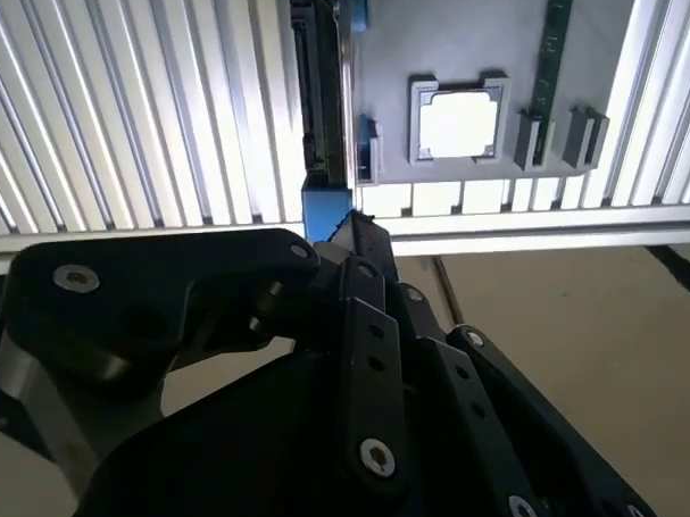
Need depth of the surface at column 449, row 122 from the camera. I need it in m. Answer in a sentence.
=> The surface at column 449, row 122 lies at roughly 0.299m from the camera.
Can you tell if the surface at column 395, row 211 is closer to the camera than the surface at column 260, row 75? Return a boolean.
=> False
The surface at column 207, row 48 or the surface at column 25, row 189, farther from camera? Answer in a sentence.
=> As for the surface at column 207, row 48 and the surface at column 25, row 189, the farther away is the surface at column 25, row 189.
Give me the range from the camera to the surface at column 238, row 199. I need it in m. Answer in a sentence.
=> The z-distance from the camera to the surface at column 238, row 199 is 0.355m.
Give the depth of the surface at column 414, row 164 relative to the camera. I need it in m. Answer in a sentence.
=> Measured from the camera, the surface at column 414, row 164 is 0.319m away.
